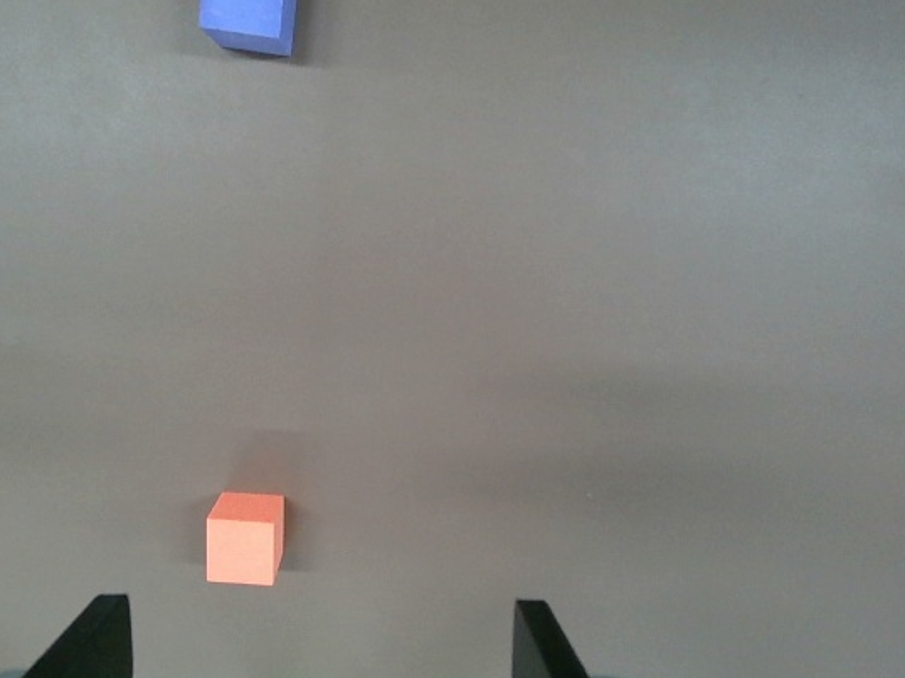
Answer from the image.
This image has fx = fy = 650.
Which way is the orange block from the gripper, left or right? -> left
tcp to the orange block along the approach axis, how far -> 15.8 in
